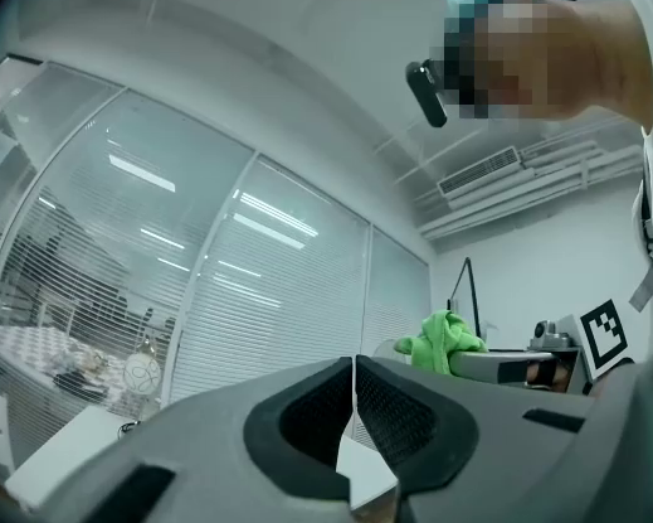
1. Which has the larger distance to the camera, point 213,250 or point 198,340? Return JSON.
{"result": "point 213,250"}
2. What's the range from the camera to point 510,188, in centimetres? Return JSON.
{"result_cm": 128.9}
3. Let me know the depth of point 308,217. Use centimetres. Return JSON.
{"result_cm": 129.4}
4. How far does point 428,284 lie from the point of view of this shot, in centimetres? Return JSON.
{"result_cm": 205.6}
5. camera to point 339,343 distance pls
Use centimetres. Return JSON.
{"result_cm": 118.9}
